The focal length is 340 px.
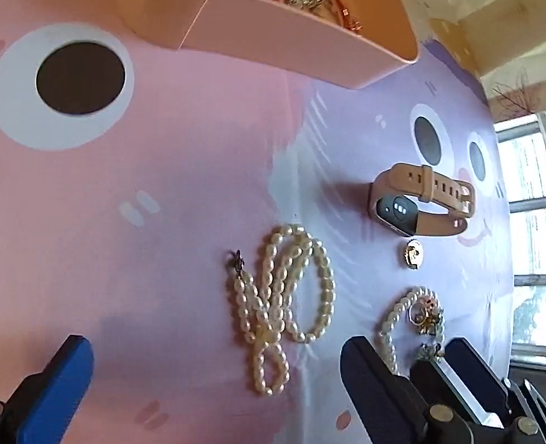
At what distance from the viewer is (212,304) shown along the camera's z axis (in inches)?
5.52

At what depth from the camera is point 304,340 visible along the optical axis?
0.16 m

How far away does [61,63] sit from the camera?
4.64 inches

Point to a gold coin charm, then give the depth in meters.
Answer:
[411, 254], 0.214 meters

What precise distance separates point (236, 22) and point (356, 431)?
0.22 m

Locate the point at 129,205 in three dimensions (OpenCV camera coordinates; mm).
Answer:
(-57, -7, 127)

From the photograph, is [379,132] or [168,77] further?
[379,132]

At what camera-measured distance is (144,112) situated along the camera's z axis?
13.6 cm

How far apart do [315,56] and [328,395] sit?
0.17 metres

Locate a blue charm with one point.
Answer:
[429, 352]

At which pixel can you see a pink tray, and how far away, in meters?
(288, 43), 0.145 meters

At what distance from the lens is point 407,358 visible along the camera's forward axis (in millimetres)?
205

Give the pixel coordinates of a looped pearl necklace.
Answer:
[282, 300]

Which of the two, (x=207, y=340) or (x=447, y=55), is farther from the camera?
(x=447, y=55)

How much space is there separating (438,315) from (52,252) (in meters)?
0.24

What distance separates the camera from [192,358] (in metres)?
0.13

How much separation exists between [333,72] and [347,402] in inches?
7.26

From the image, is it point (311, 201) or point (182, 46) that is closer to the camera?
point (182, 46)

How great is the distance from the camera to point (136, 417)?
0.12m

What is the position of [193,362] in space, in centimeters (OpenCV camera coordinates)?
(-3.2, 5.9, 13.2)

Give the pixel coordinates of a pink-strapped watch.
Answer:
(421, 203)

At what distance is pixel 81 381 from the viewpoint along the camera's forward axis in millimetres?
84
